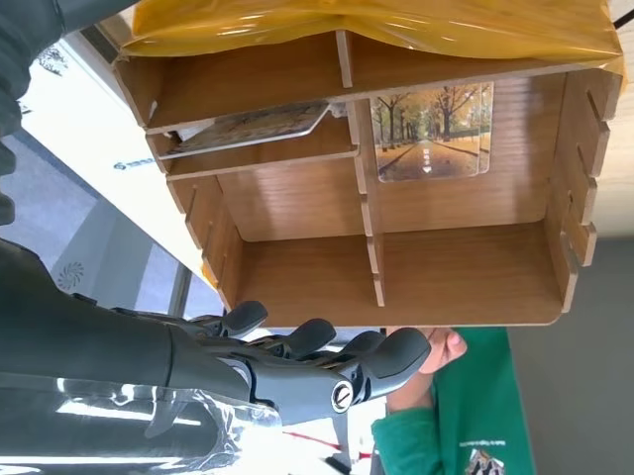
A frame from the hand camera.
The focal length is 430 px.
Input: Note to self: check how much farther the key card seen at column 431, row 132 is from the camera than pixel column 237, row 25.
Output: 6.0 cm
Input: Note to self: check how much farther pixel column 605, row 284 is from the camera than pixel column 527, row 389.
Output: 5.5 cm
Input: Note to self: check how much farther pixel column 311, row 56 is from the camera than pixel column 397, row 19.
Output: 3.5 cm
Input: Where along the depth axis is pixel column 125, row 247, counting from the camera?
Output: 134.0 cm
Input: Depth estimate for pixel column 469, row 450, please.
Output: 77.0 cm
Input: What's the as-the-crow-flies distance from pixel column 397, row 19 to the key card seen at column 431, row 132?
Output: 8.0 cm
